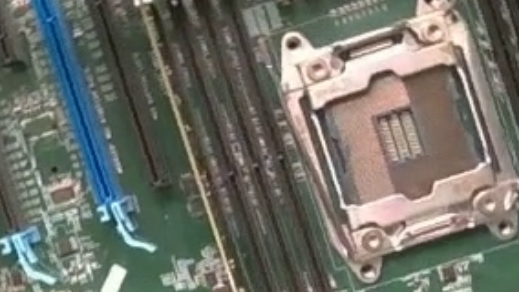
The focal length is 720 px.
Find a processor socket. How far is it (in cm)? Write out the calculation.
Pixel: (391, 110)
Edge pixels: (365, 35), (436, 238)
Size in pixels = √((436 − 365)² + (238 − 35)²) = 215 px
Real size ≈ 8.4 cm
Depth = focal length × real size ÷ size in pixels = 720 × 8.4 ÷ 215 = 28.1 cm
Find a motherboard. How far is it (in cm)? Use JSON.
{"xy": [271, 86], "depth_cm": 28.6}
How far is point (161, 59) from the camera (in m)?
0.282
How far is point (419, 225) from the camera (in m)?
0.280
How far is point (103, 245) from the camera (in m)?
0.293
